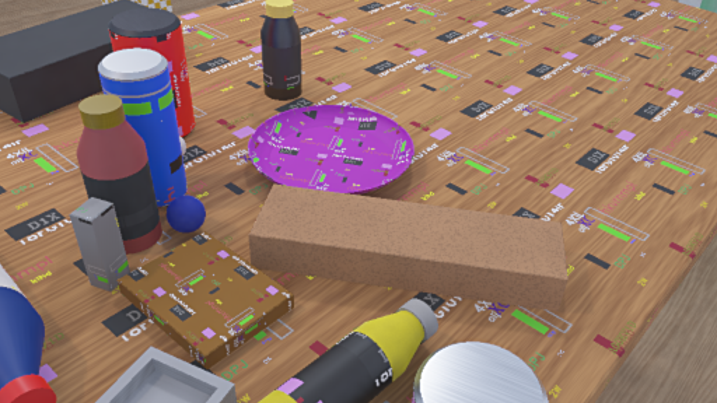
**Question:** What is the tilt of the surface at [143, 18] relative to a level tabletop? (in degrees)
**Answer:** Around 0°

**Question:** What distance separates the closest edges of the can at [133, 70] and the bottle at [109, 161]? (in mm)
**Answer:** Around 9 mm

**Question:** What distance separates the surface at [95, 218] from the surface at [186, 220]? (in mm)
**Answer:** Around 89 mm

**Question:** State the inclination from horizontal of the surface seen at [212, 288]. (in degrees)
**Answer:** Around 0°

